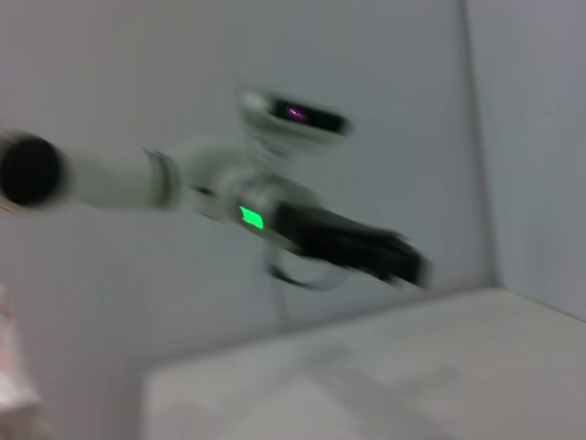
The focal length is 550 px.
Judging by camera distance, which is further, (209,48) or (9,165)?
(209,48)

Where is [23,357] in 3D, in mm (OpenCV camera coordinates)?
(-403, 199, 818)

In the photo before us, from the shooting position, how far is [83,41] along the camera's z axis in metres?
0.761

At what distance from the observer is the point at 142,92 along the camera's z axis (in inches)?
31.29

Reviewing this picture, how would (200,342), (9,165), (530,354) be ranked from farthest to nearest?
(200,342), (530,354), (9,165)

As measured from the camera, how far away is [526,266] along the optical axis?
87.0cm

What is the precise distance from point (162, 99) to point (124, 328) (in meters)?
0.348

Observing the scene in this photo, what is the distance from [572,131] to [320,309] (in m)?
0.463

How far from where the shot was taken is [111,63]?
0.776m

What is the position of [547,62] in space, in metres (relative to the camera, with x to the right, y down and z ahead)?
(0.328, -0.209, 0.741)

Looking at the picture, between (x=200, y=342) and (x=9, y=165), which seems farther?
(x=200, y=342)

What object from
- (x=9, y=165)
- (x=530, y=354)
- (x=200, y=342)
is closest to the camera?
(x=9, y=165)

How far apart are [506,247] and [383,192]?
0.718 ft

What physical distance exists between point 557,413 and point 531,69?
45.6 cm

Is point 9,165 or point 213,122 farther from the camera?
point 213,122

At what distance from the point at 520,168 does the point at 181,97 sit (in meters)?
0.513

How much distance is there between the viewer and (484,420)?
57.4cm

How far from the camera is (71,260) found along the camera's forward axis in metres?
0.811

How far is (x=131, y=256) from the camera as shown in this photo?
0.832 meters

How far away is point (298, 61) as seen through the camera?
848mm

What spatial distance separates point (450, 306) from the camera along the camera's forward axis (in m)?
0.886

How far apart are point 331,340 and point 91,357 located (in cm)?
36.3

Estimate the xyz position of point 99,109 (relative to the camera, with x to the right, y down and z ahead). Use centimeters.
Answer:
(-28.1, -15.6, 78.4)
